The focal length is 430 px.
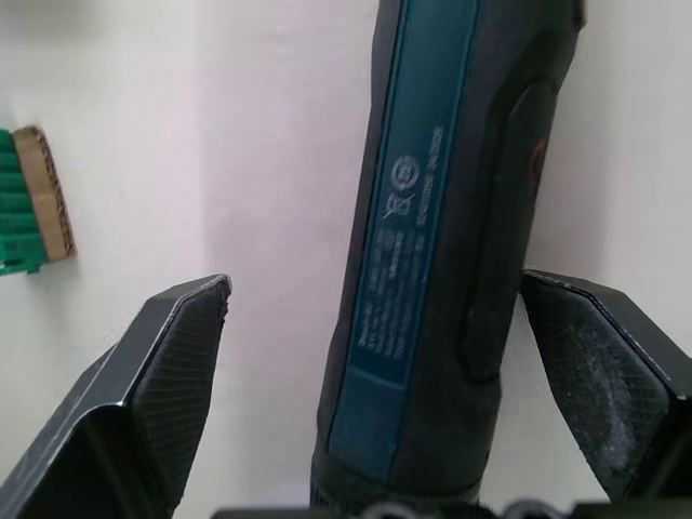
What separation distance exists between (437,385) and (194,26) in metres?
0.110

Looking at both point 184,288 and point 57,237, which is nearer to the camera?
point 184,288

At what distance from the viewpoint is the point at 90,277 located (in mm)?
144

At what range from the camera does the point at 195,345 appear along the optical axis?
80mm

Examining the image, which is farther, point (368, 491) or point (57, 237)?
point (57, 237)

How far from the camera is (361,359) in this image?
8.4 centimetres

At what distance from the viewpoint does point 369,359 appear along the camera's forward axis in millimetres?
83

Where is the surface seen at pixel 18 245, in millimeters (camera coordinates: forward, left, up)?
(135, 105, 3)

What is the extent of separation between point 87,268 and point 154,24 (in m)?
0.082

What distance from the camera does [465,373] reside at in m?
0.079

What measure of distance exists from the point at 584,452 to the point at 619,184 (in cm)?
5.8

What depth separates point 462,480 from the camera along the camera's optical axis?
0.082 metres

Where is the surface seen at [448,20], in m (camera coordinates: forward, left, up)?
(0.072, -0.018, 0.041)

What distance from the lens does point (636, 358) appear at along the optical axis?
6.3cm

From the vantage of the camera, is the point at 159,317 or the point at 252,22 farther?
the point at 252,22

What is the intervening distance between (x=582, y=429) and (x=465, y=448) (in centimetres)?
2.2

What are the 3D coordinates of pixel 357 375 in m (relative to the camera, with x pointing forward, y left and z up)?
(0.085, -0.002, -0.024)

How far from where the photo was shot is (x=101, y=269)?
14.3cm

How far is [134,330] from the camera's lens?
7.0 centimetres

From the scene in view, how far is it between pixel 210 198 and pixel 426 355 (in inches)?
3.07

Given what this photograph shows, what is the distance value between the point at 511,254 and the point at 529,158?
18 millimetres
